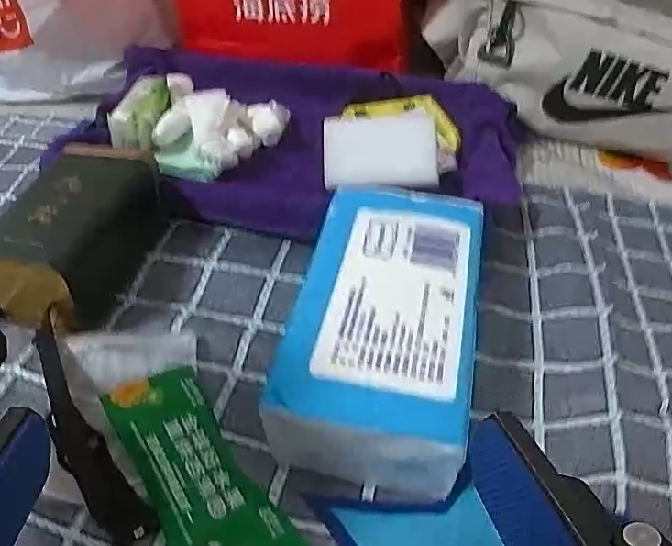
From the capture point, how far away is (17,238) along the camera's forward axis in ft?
0.961

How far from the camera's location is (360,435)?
0.230m

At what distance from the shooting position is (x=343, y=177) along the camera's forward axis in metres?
0.396

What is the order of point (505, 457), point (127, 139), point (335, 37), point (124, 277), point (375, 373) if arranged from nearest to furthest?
point (505, 457)
point (375, 373)
point (124, 277)
point (127, 139)
point (335, 37)

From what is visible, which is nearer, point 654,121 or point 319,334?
point 319,334

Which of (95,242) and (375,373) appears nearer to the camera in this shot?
(375,373)

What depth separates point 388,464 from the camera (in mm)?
242

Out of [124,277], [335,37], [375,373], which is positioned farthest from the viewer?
[335,37]

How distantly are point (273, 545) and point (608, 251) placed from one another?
1.004 ft

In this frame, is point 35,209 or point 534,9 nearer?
point 35,209

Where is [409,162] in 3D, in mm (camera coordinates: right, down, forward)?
(52, -75, 384)

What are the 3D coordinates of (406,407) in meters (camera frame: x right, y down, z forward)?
(0.030, 0.056, 0.230)

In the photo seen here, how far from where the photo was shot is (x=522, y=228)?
0.404 metres

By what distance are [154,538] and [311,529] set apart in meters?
0.074

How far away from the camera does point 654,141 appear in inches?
18.23

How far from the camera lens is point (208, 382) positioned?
0.303 m

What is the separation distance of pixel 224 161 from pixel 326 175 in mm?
81

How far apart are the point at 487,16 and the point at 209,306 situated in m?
0.361

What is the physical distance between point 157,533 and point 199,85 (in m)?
0.438

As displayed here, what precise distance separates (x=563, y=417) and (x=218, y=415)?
0.613 ft

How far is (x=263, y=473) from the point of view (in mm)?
263

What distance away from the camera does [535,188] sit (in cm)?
43.5

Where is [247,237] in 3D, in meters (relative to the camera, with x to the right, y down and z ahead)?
(-0.061, -0.025, 0.391)
